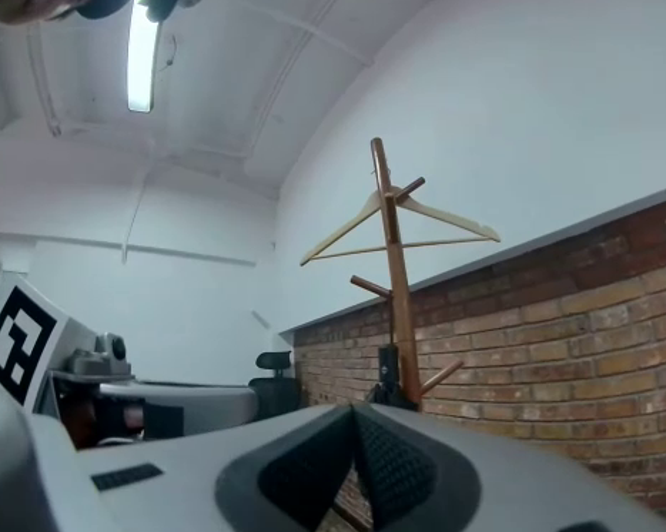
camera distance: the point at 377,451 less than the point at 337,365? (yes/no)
yes
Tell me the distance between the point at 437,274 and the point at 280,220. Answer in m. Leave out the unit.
2.02
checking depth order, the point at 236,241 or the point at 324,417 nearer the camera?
point at 324,417
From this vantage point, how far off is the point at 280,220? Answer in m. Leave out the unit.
2.36
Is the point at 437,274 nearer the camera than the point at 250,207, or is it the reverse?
point at 437,274
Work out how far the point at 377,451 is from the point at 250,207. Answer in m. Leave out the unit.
2.63
